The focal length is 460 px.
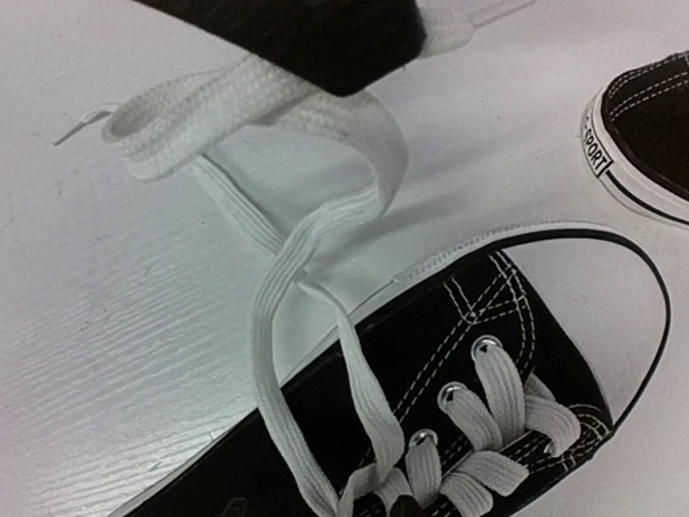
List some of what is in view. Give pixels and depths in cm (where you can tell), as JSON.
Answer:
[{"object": "top eyelets", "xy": [423, 437], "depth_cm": 11.9}, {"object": "lace strands", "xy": [305, 403]}]

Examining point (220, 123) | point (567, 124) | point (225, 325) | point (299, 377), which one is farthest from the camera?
point (567, 124)

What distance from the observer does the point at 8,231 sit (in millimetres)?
172

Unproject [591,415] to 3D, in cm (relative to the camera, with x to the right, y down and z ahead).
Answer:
(7.6, 4.7, 12.1)

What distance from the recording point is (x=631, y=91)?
0.150m

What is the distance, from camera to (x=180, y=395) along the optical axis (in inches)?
6.30

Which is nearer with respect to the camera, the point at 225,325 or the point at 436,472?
the point at 436,472

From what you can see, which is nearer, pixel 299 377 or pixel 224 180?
pixel 299 377

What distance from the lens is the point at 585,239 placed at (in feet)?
0.474

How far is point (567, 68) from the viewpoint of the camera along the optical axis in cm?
20.3

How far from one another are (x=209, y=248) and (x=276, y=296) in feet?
0.107

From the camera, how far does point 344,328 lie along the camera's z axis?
0.144 m

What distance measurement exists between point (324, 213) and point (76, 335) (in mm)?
113

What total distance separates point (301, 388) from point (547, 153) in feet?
0.479

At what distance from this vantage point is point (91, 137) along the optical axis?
184 millimetres

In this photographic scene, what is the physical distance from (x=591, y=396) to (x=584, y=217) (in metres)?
0.090

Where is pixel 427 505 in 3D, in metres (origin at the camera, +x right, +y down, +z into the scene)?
(0.021, 0.061, 0.102)

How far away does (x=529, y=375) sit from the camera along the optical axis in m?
0.124
